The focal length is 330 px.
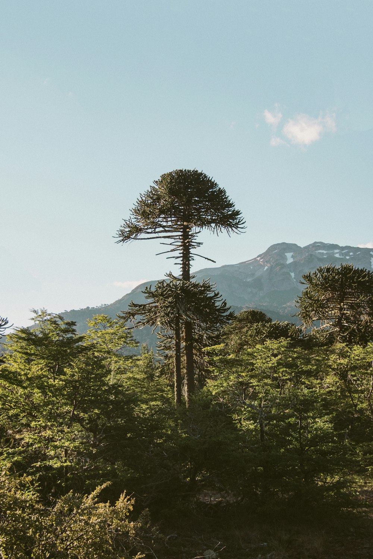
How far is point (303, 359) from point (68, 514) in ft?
41.2

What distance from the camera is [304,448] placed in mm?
10984

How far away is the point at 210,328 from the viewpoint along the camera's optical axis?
15836 mm

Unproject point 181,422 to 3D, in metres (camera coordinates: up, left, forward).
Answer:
(-5.16, 0.18, 11.88)

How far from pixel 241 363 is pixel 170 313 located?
4.07 m

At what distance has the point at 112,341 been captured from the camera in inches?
831

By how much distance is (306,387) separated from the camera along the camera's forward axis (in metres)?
16.9

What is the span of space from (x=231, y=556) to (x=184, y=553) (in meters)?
1.24

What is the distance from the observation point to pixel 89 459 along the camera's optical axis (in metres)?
9.23

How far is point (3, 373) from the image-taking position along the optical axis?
26.3 ft

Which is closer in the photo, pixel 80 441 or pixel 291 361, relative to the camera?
pixel 80 441

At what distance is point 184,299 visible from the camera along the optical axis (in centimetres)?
1552

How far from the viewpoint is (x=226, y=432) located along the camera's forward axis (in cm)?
1104

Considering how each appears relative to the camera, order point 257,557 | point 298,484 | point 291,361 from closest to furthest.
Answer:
point 257,557
point 298,484
point 291,361

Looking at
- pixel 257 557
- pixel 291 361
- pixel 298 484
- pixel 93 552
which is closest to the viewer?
pixel 93 552

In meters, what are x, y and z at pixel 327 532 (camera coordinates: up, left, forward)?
(-7.68, -4.27, 9.97)

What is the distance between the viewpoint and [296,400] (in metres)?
11.4

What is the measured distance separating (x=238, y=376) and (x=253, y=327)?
8.76 metres

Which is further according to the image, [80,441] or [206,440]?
[206,440]

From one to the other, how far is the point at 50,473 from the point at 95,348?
5.65 m

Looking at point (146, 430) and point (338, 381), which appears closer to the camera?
point (146, 430)

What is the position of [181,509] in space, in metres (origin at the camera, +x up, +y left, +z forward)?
(-7.54, 0.17, 10.77)

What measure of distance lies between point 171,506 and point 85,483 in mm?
3274
